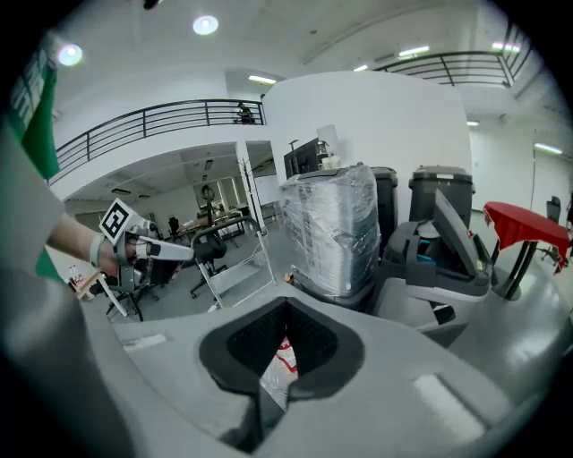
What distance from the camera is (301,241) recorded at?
1.006 meters

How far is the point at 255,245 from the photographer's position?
2654mm

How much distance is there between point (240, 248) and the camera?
2658 millimetres

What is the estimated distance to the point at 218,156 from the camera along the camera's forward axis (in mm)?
3808

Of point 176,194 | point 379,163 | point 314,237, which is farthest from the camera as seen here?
point 176,194

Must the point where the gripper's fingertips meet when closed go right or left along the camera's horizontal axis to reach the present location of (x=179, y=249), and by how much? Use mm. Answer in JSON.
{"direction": "left", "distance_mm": 183}

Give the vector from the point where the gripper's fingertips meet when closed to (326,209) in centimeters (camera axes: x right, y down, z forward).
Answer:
(23.4, -18.8, 66.8)

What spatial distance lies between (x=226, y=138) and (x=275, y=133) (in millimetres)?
1234

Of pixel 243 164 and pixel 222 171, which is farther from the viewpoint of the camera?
pixel 222 171

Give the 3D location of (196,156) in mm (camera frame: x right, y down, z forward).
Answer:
(-2739, -2311, 3311)

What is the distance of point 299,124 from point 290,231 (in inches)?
102.29

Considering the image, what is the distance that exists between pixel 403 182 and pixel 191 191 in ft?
23.663

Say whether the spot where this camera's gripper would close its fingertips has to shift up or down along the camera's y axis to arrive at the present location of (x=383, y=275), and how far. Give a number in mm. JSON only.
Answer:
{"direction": "down", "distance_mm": 164}

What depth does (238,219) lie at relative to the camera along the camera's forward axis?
96.9 cm

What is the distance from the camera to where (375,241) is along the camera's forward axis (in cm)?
86.5

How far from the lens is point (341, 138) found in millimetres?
1876

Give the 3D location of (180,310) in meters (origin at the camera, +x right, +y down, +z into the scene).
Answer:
(-1.238, 0.903, 1.195)

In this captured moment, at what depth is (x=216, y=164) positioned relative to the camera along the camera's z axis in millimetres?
4462

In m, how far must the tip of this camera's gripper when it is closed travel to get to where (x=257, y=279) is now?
1.655

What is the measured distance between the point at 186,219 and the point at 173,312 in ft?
18.658

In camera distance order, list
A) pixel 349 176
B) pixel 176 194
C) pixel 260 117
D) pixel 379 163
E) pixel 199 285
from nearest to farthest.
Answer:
pixel 349 176, pixel 199 285, pixel 379 163, pixel 260 117, pixel 176 194

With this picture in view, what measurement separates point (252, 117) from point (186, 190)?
435.2cm

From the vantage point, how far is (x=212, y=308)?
1.193 m

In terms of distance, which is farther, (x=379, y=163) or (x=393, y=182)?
(x=379, y=163)

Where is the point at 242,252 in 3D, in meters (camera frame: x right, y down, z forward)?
(-0.848, 0.372, 2.442)

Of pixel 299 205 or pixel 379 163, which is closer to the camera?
pixel 299 205

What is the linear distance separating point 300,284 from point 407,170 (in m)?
1.932
